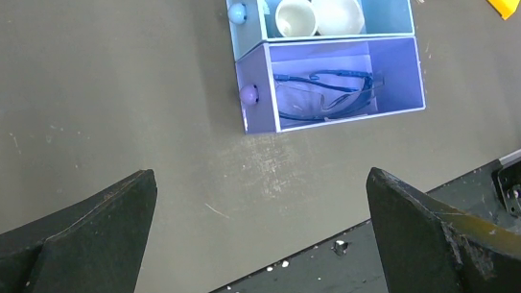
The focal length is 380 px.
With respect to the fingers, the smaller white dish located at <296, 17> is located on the right.
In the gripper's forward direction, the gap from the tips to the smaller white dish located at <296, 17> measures 24cm.
